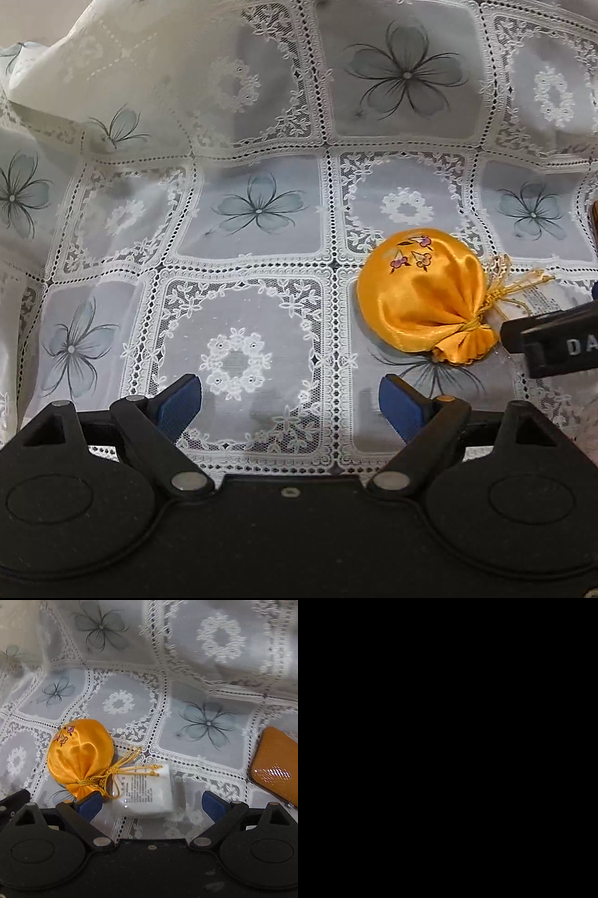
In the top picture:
From the viewpoint of this photo, point (376, 40) is 165 millimetres away.
From the viewpoint of this photo, point (467, 320) is 177 millimetres away.
From the viewpoint of this photo, point (111, 334) is 210 millimetres away.
From the viewpoint of this photo, point (81, 387) is 189 millimetres away.
From the viewpoint of this photo, point (433, 429) is 79 millimetres away.
